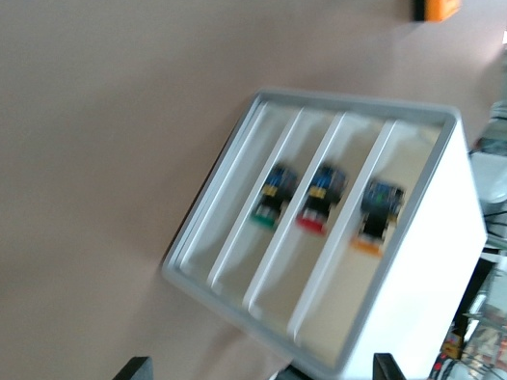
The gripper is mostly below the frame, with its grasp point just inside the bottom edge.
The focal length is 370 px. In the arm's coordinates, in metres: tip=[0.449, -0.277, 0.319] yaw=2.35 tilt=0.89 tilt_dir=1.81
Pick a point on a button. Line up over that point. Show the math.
Button: pixel (376, 213)
Going straight down, the gripper lands at: (33, 179)
Offset right in the image ≈ 0.236 m
Offset up in the image ≈ -0.047 m
Image right, in the arm's axes = (cos(yaw), sin(yaw)) = (cos(2.35), sin(2.35)) = (-0.703, 0.711)
Image up, in the arm's axes = (-sin(yaw), cos(yaw)) = (-0.711, -0.703)
Move = offset right × image right + offset up × image up = 0.236 × (-0.703, 0.711) + (-0.047) × (-0.711, -0.703) = (-0.132, 0.201) m
Goal = tip + move = (0.449, -0.277) + (-0.132, 0.201) = (0.317, -0.076) m
Length of the move = √((-0.132)² + 0.201²) = 0.240 m
Lined up to begin with (within 0.02 m)? 0.240 ≥ 0.02, so no
